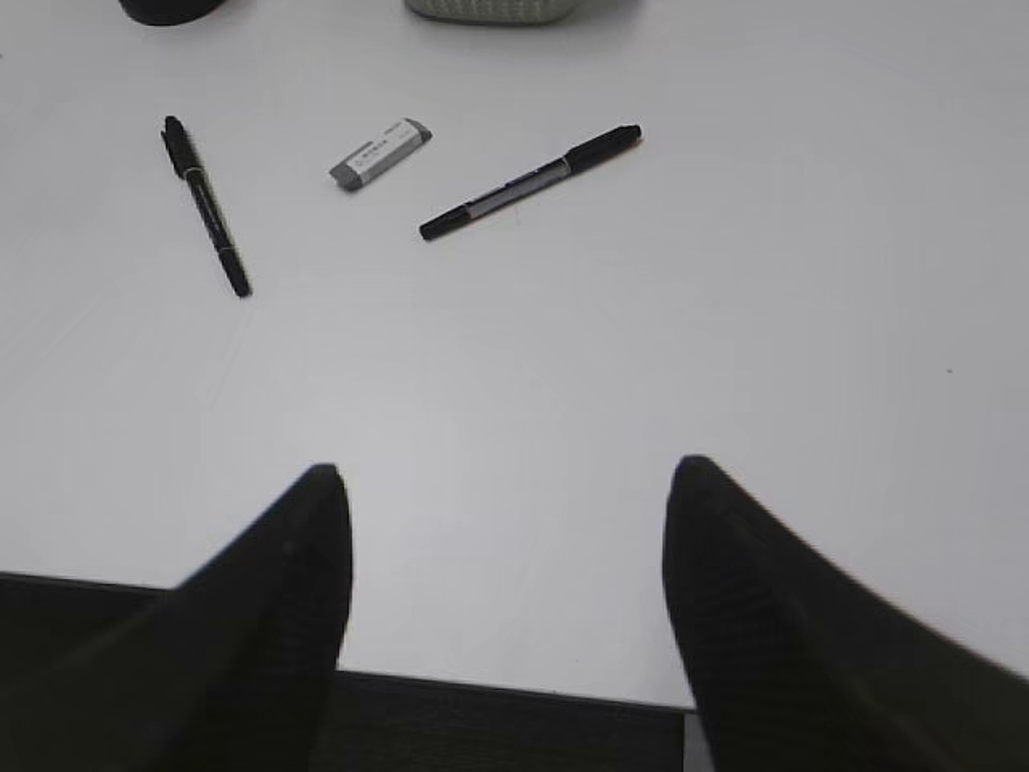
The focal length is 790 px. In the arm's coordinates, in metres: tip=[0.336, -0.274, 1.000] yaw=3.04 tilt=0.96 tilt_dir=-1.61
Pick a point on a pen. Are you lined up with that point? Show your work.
Pen: pixel (187, 168)
Where the gripper would land if it went straight down: (549, 706)
Error right in the image ≈ -0.192 m
Error up in the image ≈ 0.283 m
Image right, in the arm's axes = (cos(yaw), sin(yaw)) = (cos(3.04), sin(3.04)) = (-0.995, 0.101)
Image up, in the arm's axes = (-sin(yaw), cos(yaw)) = (-0.101, -0.995)
Move = error right × image right + error up × image up = -0.192 × (-0.995, 0.101) + 0.283 × (-0.101, -0.995) = (0.162, -0.301) m
New position = tip + move = (0.336, -0.274) + (0.162, -0.301) = (0.498, -0.575) m
Distance to move = √(0.162² + (-0.301)²) = 0.342 m
Lined up (within 0.02 m)? 0.342 ≥ 0.02, so no
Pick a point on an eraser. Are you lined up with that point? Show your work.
Eraser: pixel (380, 153)
Where the gripper would land if it went straight down: (549, 706)
Error right in the image ≈ -0.082 m
Error up in the image ≈ 0.285 m
Image right, in the arm's axes = (cos(yaw), sin(yaw)) = (cos(3.04), sin(3.04)) = (-0.995, 0.101)
Image up, in the arm's axes = (-sin(yaw), cos(yaw)) = (-0.101, -0.995)
Move = error right × image right + error up × image up = -0.082 × (-0.995, 0.101) + 0.285 × (-0.101, -0.995) = (0.053, -0.292) m
New position = tip + move = (0.336, -0.274) + (0.053, -0.292) = (0.389, -0.566) m
Distance to move = √(0.053² + (-0.292)²) = 0.297 m
Lined up (within 0.02 m)? 0.297 ≥ 0.02, so no
